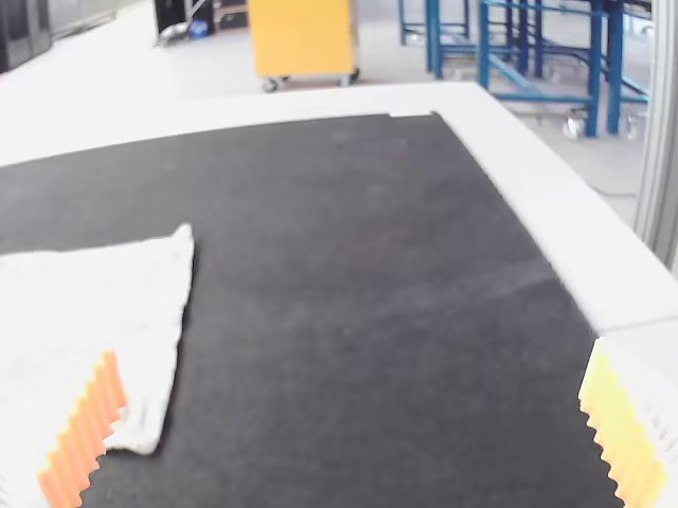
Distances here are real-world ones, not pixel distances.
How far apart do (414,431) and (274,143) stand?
0.543m

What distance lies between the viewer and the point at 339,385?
37.7 cm

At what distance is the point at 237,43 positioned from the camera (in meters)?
5.340

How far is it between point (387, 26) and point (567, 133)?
12.359ft

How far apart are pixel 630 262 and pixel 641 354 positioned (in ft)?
0.449

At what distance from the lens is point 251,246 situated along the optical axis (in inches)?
21.39

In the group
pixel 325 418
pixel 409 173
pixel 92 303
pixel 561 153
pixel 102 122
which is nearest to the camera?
pixel 325 418

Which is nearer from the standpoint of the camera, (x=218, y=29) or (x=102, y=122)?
(x=102, y=122)

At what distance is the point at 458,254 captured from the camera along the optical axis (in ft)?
1.679

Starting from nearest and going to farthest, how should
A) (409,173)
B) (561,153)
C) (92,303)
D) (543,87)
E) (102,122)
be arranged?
(92,303)
(409,173)
(102,122)
(561,153)
(543,87)

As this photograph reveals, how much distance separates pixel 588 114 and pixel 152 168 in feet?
9.081

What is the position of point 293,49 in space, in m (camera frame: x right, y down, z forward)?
(-0.335, -1.376, 3.453)

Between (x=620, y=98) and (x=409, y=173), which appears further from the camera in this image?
(x=620, y=98)

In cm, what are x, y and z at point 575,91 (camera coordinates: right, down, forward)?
(154.4, -118.5, 350.4)

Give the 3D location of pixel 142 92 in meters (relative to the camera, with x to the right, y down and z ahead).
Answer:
(-1.533, -1.308, 3.960)

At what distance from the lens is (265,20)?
10.979 feet

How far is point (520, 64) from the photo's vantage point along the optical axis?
13.108 ft

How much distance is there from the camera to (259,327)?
17.17 inches

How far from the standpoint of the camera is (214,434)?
0.342 meters

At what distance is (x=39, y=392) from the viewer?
370 mm

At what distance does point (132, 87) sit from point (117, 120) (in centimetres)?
358.9

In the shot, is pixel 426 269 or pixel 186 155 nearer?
pixel 426 269

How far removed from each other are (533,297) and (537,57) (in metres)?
3.930
